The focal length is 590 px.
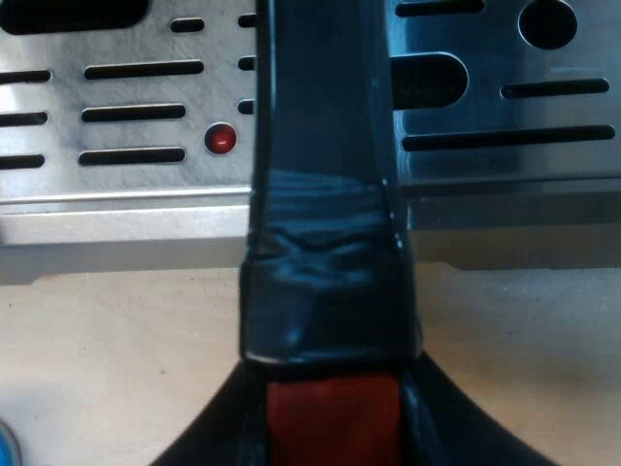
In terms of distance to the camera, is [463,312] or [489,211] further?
[463,312]

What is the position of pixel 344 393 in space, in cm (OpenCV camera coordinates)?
(0.4, 2.3, 9.0)

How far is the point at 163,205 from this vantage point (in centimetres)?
20.1

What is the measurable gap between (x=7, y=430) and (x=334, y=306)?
21.2cm

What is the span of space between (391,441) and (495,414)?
15.7cm

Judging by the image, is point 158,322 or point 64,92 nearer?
point 64,92

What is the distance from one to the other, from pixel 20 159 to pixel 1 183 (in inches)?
0.42

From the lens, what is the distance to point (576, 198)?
0.188 m

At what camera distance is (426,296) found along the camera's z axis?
0.242 meters

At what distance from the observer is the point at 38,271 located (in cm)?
23.2

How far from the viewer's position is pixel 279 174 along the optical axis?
0.097m

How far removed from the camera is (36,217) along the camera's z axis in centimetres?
20.4

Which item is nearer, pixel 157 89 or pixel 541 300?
pixel 157 89

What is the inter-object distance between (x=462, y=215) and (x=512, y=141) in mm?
29

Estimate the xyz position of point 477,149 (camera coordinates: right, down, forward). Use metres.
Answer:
(0.051, -0.030, 0.193)

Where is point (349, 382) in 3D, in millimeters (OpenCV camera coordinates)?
(5, 21, 90)

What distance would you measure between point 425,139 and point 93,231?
11.6 centimetres

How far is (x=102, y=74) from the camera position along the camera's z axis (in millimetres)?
210

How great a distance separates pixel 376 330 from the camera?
3.59 inches

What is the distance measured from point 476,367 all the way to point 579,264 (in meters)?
0.055

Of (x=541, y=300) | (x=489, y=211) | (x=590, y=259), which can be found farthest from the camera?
(x=541, y=300)

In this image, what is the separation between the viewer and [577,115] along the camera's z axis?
192 mm

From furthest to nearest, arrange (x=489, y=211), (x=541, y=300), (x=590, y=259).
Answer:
(x=541, y=300) > (x=590, y=259) > (x=489, y=211)
